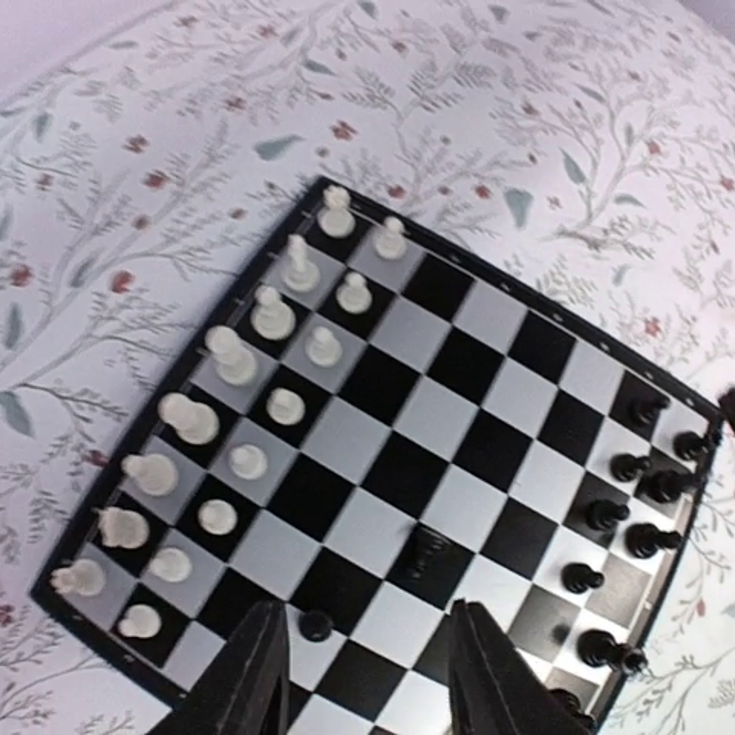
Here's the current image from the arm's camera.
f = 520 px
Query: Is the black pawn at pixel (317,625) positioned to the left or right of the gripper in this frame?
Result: left
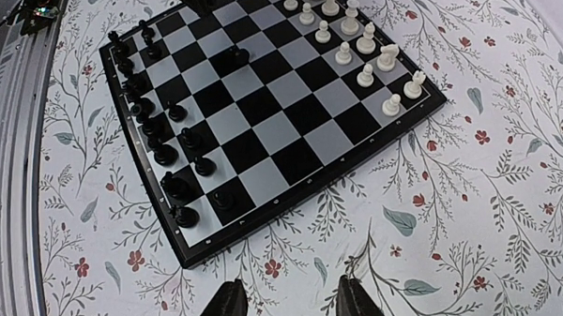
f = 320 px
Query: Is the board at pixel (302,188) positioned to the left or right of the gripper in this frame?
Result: right
